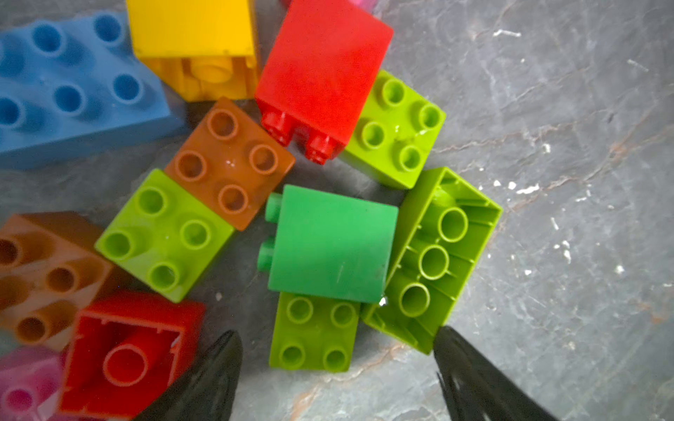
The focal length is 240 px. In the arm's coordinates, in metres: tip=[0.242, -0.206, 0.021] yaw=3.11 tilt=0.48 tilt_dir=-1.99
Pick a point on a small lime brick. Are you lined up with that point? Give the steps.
Small lime brick: pixel (313, 333)
Spot straight below the gripper: (335, 345)
Gap right in the image ≈ -0.009 m
Gap up in the image ≈ 0.010 m
Image right, in the arm's axes = (cos(yaw), sin(yaw)) = (cos(3.11), sin(3.11)) = (-1.000, 0.032)
Image up, in the arm's axes = (-sin(yaw), cos(yaw)) = (-0.032, -1.000)
Move = gap right × image right + gap up × image up = -0.009 × (-1.000, 0.032) + 0.010 × (-0.032, -1.000) = (0.009, -0.010) m
Target = tip + move = (0.242, -0.206) + (0.009, -0.010) = (0.251, -0.216) m
Length of the move = √(0.009² + (-0.010)²) = 0.013 m
Lined up (within 0.02 m)? 0.013 < 0.02, so yes
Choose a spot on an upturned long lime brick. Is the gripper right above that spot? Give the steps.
Upturned long lime brick: pixel (437, 255)
Spot straight below the gripper: (335, 345)
Gap right in the image ≈ 0.040 m
Gap up in the image ≈ 0.034 m
Image right, in the arm's axes = (cos(yaw), sin(yaw)) = (cos(3.11), sin(3.11)) = (-1.000, 0.032)
Image up, in the arm's axes = (-sin(yaw), cos(yaw)) = (-0.032, -1.000)
Move = gap right × image right + gap up × image up = 0.040 × (-1.000, 0.032) + 0.034 × (-0.032, -1.000) = (-0.041, -0.033) m
Target = tip + move = (0.242, -0.206) + (-0.041, -0.033) = (0.201, -0.239) m
Length of the move = √((-0.041)² + (-0.033)²) = 0.053 m
Lined up (within 0.02 m)? 0.053 ≥ 0.02, so no
